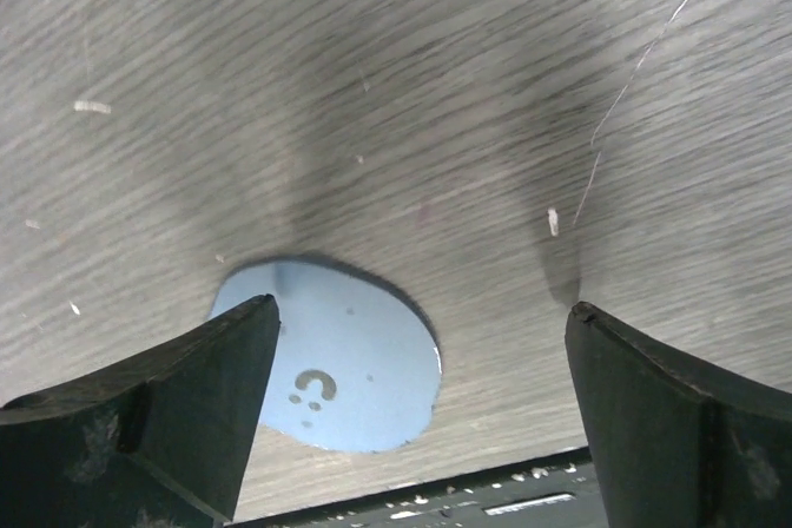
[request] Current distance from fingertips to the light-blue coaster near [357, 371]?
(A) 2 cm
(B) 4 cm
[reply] B
